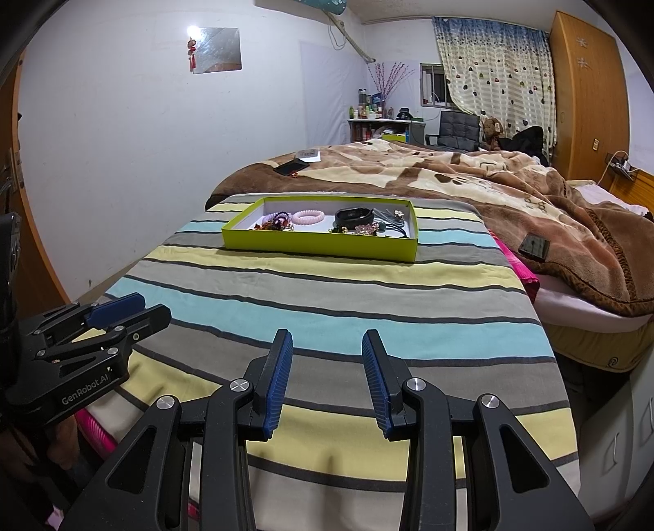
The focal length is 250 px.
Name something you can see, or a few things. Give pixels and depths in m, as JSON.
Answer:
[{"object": "brown blanket", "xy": [531, 192], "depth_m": 0.763}, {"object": "lime-green shallow box", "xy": [319, 245], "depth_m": 0.325}, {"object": "striped cloth", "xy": [347, 319], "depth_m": 0.235}, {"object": "black wristband", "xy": [353, 217], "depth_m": 0.419}, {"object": "phone", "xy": [290, 166], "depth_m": 1.008}]

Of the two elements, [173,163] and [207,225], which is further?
[173,163]

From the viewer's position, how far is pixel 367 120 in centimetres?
229.9

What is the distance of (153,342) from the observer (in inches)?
8.32

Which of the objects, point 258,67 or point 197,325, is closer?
point 197,325

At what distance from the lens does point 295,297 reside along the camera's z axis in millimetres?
265

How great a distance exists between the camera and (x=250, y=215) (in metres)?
0.430

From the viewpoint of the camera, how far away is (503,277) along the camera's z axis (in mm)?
259

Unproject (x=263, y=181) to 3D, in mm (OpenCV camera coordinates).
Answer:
(-234, -350, 885)

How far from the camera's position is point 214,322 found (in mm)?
237

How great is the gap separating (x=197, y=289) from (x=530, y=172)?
143.4 cm

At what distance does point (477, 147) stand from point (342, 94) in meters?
1.486

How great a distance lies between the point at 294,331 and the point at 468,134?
2.635m

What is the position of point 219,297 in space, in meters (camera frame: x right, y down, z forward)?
(-0.123, 0.027, 0.274)

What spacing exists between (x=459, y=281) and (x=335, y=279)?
0.481ft

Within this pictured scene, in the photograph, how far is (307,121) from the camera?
199.3cm

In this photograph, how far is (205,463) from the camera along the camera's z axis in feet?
0.143

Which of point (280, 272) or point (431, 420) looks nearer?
point (431, 420)
